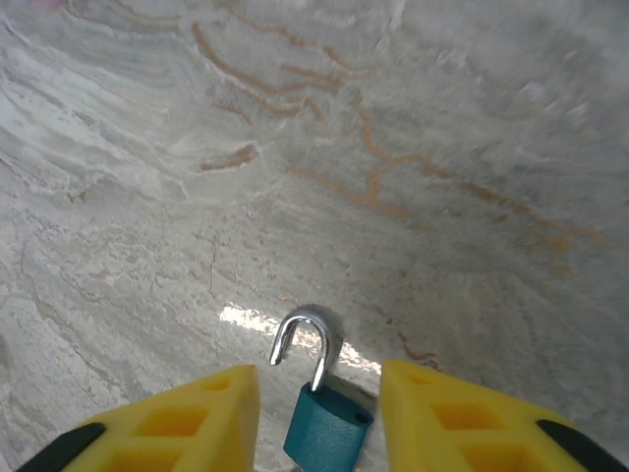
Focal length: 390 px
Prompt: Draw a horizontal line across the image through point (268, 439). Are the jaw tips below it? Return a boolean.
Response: false

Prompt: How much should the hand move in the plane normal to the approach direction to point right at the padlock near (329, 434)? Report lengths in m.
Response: 0.003 m right and 0.033 m down

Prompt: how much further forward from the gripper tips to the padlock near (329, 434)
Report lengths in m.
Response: around 0.011 m

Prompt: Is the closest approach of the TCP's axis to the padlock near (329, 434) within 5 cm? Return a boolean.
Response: true

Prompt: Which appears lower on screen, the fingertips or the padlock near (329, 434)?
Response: the padlock near (329, 434)

